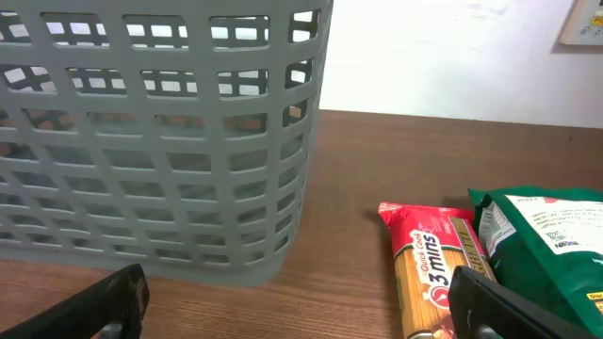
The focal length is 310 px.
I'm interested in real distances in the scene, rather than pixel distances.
[request] What's the spatial distance between the spot at pixel (572,218) and the spot at pixel (394,191)? A rough figure will do.
[reply] Approx. 18 cm.
[request] Compute the depth of the spot at pixel (394,191) in camera coordinates. A rough figure will do.
[reply] Approx. 39 cm.
[request] Please give distance of the spot at pixel (455,264) from the spot at pixel (313,295). A rough figure will do.
[reply] Approx. 12 cm.
[request] How far does the spot at pixel (412,282) lie from the point of view of this shot? A rough figure will do.
[reply] Approx. 24 cm.
[request] camera to the spot at pixel (313,295) distance pls
A rough figure will do.
[reply] Approx. 26 cm.
